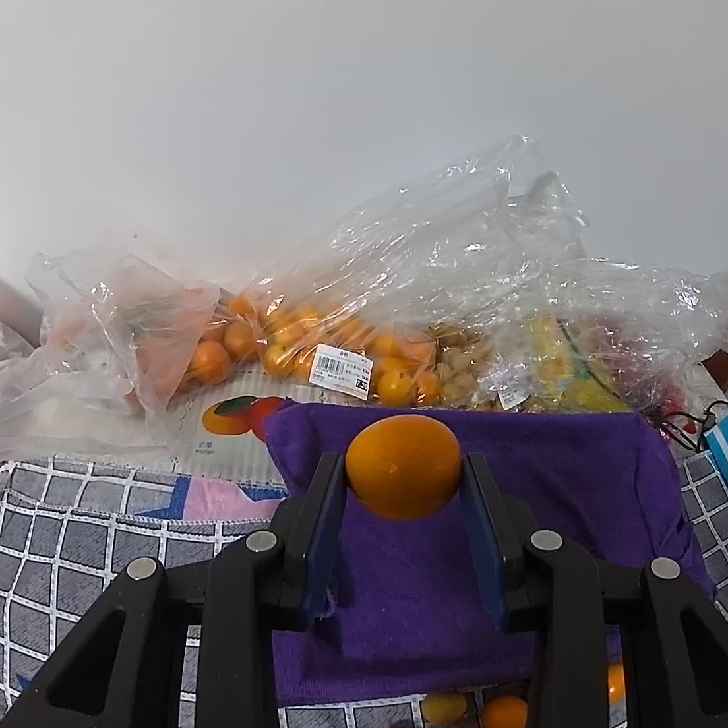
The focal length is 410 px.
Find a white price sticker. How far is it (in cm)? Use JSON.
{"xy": [344, 371], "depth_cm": 35.0}
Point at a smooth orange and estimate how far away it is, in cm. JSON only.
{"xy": [403, 463], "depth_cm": 10.6}
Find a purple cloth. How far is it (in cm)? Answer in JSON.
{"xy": [410, 628], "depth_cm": 22.4}
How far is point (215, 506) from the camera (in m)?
0.263
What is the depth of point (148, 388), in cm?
22.0
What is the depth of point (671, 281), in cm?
28.2
